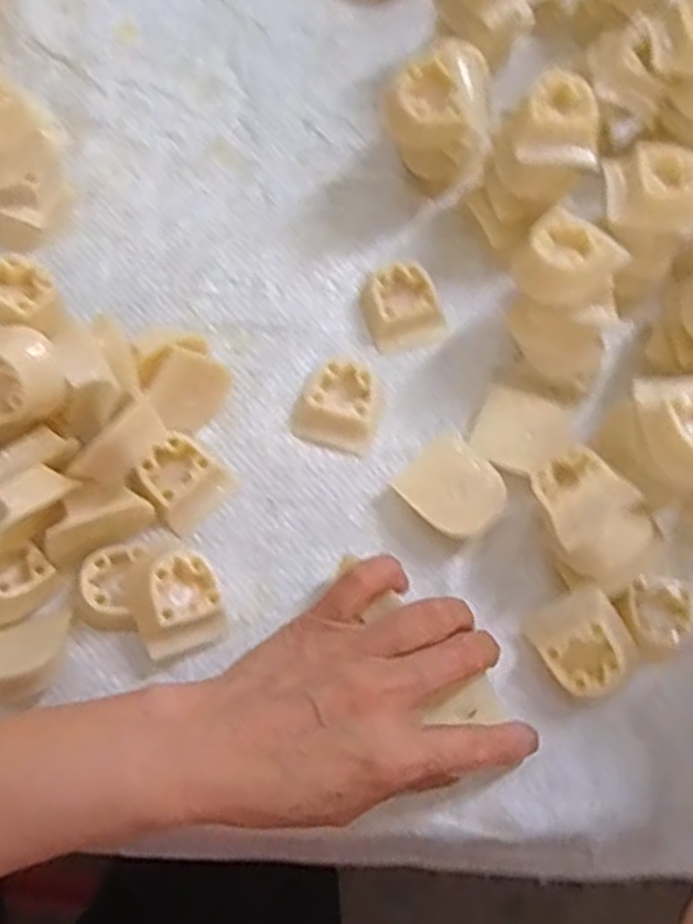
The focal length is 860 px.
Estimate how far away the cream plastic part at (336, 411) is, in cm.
40.7
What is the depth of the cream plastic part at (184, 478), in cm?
39.1
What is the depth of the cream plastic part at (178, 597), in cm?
36.9
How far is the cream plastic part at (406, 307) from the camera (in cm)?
42.3
